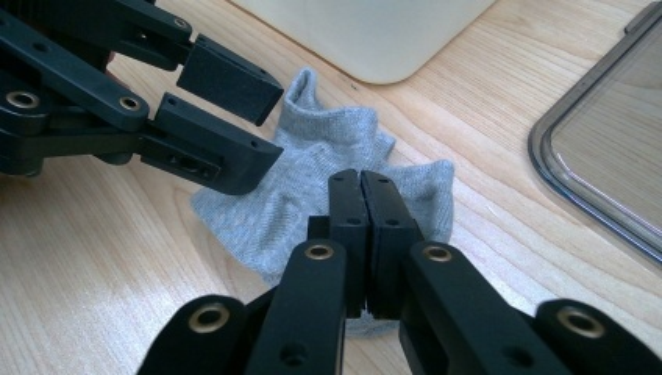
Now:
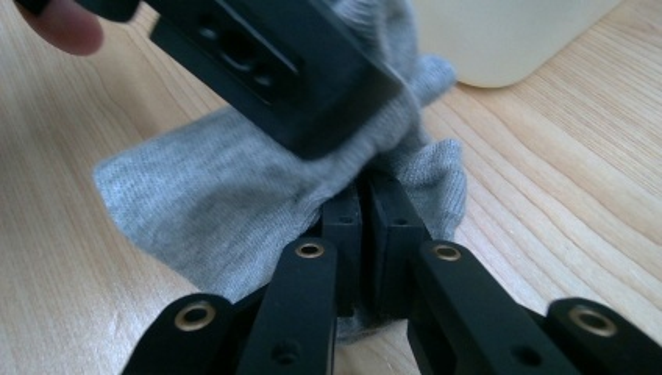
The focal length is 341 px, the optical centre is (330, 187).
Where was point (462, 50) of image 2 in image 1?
[357, 58]
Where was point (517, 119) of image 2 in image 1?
[410, 105]
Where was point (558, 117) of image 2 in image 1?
[442, 100]
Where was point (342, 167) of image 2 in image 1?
moved
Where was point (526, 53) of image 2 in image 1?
[405, 55]
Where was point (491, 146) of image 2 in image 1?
[388, 128]
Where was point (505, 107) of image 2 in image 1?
[400, 97]
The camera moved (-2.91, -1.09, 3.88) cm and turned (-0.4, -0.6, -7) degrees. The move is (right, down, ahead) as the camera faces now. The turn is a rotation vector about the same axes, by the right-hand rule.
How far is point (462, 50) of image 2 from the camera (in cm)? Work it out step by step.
In image 1: (357, 58)
Lens distortion: small
Corrected for the turn = (357, 58) rotated by (0.4, 0.6, 7) degrees = (376, 60)
Shift in x = 376 - 462 = -86 px
Pixels from centre = 376 - 330 = 46 px
Depth = (focal length * move right - pixels from centre * move ahead) / shift = (341 * (-2.91) - 46 * 3.88) / (-86) = (-992.31 - 178.48) / (-86) = -1170.79 / (-86) = 13.6 cm
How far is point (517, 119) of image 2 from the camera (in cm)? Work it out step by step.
In image 1: (410, 105)
Lens distortion: small
Corrected for the turn = (410, 105) rotated by (0.4, 0.6, 7) degrees = (423, 113)
Shift in x = 423 - 517 = -94 px
Pixels from centre = 423 - 330 = 93 px
Depth = (focal length * move right - pixels from centre * move ahead) / shift = (341 * (-2.91) - 93 * 3.88) / (-94) = (-992.31 - 360.84) / (-94) = -1353.15 / (-94) = 14.4 cm
